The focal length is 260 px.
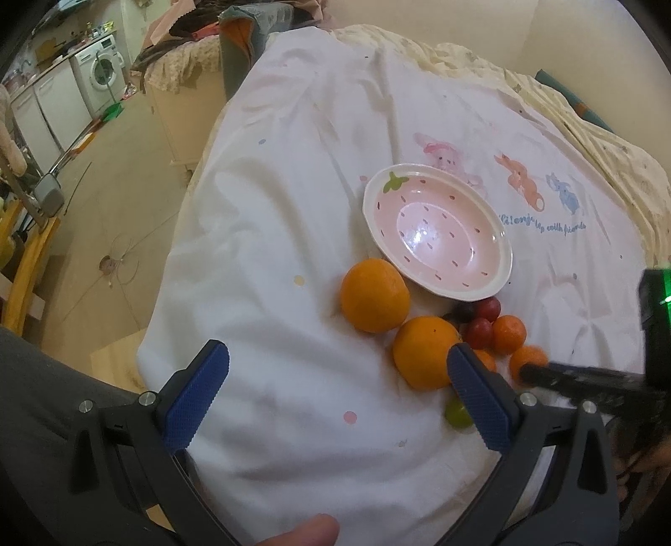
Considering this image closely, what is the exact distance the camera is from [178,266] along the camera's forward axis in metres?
0.24

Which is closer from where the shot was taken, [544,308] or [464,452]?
[464,452]

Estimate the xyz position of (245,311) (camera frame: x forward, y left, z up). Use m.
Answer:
(0.191, 0.072, -0.032)

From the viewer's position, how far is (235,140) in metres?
0.30

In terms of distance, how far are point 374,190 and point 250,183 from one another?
5.55 inches

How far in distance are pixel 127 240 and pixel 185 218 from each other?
0.82 metres

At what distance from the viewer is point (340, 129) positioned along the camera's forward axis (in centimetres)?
35.3

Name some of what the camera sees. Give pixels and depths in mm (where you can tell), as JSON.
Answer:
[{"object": "pink strawberry-pattern plate", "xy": [501, 269], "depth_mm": 261}, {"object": "floor", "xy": [105, 189]}, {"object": "washing machine", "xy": [103, 69]}, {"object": "green grape", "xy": [457, 414], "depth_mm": 174}, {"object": "big orange", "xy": [424, 351], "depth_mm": 180}, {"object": "white cloth", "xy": [273, 252], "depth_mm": 228}]

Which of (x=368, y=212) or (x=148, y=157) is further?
(x=148, y=157)

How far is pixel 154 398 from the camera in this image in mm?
61

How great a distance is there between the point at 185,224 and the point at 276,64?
1.139ft

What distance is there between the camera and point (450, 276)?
268 millimetres

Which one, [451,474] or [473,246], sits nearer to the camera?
[451,474]

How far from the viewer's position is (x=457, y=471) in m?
0.15

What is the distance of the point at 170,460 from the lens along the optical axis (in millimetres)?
40

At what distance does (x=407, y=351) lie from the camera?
188 mm

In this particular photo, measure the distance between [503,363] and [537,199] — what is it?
0.34m

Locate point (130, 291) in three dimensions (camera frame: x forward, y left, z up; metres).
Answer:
(0.685, 0.720, -0.075)
